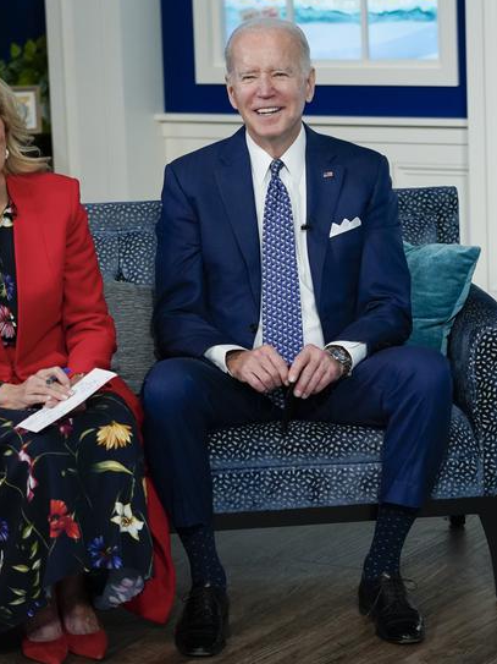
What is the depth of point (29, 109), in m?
5.488
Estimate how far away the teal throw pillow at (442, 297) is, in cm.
336.1
